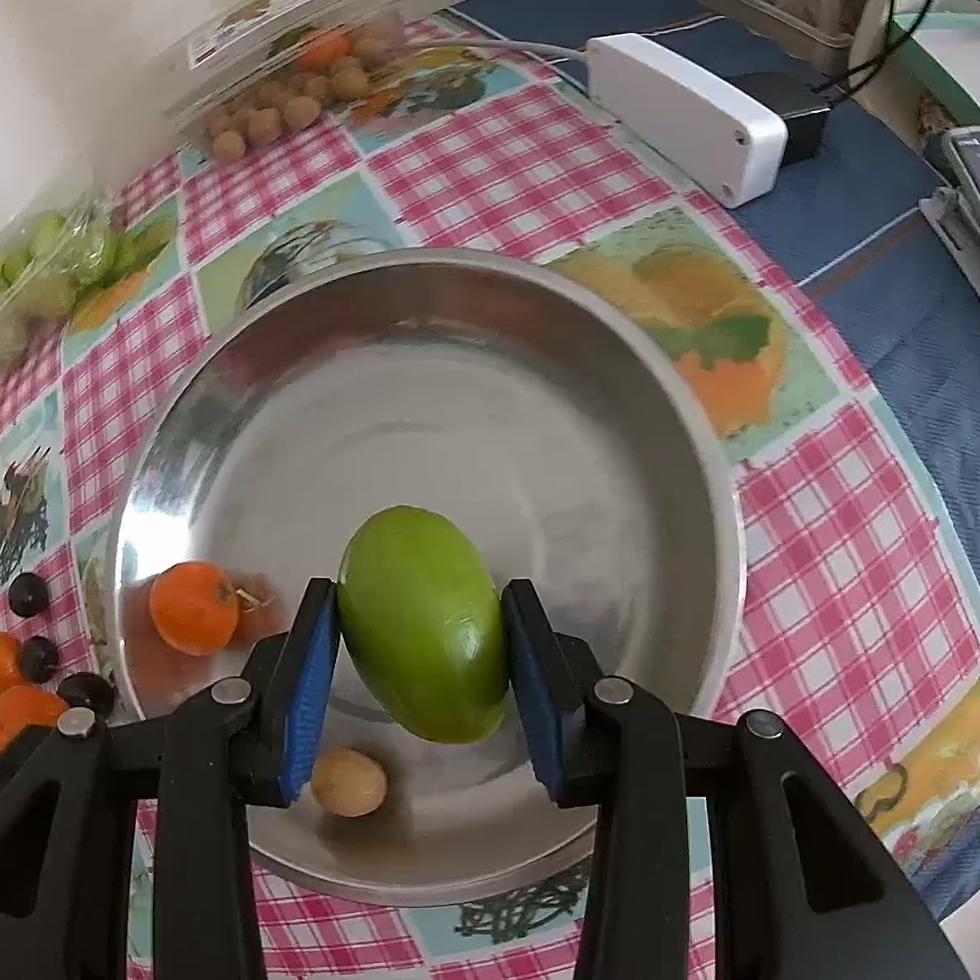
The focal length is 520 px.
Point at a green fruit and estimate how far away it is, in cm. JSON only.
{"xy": [419, 613], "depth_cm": 9.9}
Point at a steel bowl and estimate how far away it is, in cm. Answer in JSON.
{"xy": [476, 388], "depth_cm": 19.5}
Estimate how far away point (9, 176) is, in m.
0.305
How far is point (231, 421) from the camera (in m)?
0.216
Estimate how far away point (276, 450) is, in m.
0.215
